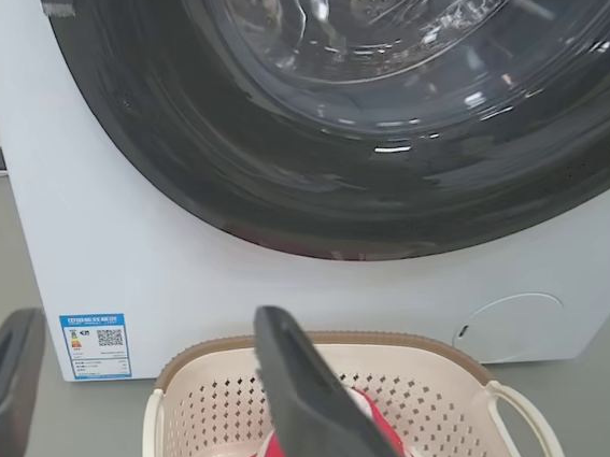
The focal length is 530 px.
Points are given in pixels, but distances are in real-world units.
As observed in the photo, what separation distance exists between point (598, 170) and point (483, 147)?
0.296ft

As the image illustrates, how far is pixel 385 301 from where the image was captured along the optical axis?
0.576 m

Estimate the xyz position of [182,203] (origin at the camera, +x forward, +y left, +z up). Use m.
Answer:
(0.415, 0.096, 0.021)

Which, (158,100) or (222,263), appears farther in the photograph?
(222,263)

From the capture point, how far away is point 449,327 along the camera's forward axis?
620 mm

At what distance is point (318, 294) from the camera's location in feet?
1.798

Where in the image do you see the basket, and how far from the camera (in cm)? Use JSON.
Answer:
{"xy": [438, 412], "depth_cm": 53.1}

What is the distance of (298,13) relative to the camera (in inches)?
15.99

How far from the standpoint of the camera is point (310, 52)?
1.389 feet

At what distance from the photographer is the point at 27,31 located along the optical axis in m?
0.342

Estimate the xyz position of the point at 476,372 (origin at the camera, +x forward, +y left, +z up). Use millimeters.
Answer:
(509, -148, -129)

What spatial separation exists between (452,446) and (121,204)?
37.4 cm

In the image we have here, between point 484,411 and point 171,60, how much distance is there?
0.386 metres

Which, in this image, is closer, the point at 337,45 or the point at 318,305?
the point at 337,45

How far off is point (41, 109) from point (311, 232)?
0.238 metres

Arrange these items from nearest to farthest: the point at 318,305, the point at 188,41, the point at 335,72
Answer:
the point at 188,41, the point at 335,72, the point at 318,305

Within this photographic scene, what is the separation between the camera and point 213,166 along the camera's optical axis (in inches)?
16.02

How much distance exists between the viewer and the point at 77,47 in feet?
1.073
